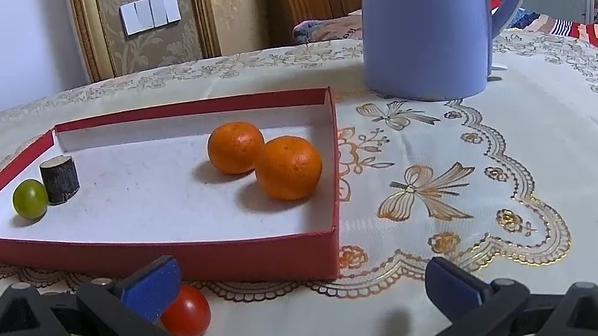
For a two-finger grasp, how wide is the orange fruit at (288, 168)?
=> approx. 4.3 centimetres
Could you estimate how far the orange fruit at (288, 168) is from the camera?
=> approx. 22.7 centimetres
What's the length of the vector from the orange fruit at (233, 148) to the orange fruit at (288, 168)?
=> approx. 5.8 centimetres
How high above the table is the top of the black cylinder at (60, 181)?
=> approx. 3.4 centimetres
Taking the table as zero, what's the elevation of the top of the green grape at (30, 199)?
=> approx. 3.1 centimetres
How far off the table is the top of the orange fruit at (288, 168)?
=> approx. 3.6 centimetres
